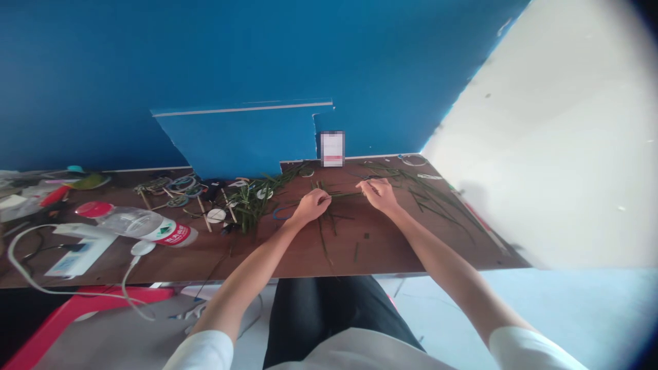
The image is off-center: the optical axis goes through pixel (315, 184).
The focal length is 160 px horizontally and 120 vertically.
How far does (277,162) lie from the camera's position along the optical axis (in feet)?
1.78

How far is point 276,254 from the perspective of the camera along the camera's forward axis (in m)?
0.35

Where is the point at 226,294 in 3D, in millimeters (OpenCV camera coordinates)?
(-160, 263, 291)

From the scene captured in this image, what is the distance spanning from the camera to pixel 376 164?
1.977ft

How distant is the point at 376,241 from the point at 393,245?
37 mm

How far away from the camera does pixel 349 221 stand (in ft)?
1.41

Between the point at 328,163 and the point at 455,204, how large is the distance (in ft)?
1.36

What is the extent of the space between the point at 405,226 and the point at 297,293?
0.40m

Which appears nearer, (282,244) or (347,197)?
(282,244)

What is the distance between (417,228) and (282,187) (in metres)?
0.40

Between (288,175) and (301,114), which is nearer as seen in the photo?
(301,114)

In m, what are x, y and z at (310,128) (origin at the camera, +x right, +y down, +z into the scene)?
(-0.013, -0.221, 0.480)

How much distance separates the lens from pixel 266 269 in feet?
1.07

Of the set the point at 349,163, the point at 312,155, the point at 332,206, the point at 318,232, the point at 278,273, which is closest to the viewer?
the point at 278,273

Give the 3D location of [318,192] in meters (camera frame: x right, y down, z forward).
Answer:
(0.009, 0.028, 0.433)

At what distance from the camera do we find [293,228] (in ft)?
1.27

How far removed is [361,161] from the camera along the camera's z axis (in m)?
0.62

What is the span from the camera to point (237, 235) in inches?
16.49

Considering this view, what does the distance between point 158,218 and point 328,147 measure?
49.8 centimetres

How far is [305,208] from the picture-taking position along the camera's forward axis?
16.01 inches

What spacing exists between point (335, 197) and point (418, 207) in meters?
0.24

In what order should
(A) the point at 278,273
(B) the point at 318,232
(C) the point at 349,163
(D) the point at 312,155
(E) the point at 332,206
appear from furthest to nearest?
(C) the point at 349,163
(D) the point at 312,155
(E) the point at 332,206
(B) the point at 318,232
(A) the point at 278,273

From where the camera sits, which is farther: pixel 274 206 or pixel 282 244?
pixel 274 206
